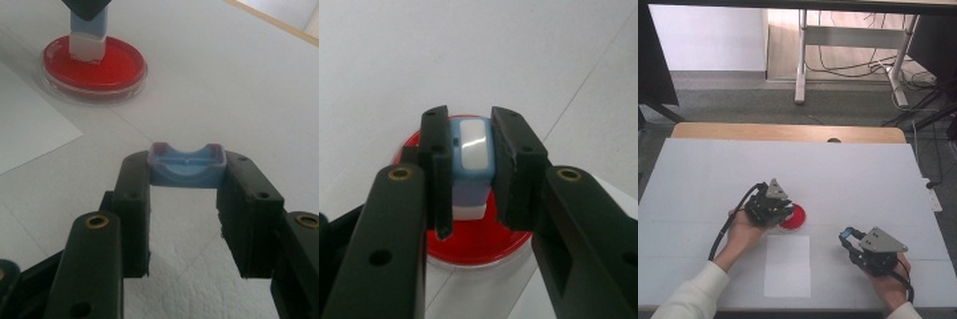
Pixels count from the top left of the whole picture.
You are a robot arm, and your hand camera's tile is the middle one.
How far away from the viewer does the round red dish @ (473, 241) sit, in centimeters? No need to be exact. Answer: 13 centimeters.
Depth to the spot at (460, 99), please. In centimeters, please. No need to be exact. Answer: 18 centimeters.
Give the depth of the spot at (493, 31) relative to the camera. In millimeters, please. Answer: 204 millimeters.
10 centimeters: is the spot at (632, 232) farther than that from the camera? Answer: No.
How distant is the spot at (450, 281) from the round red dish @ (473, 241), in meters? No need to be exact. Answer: 0.02 meters.
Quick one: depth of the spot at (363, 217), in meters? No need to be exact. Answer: 0.06 meters.
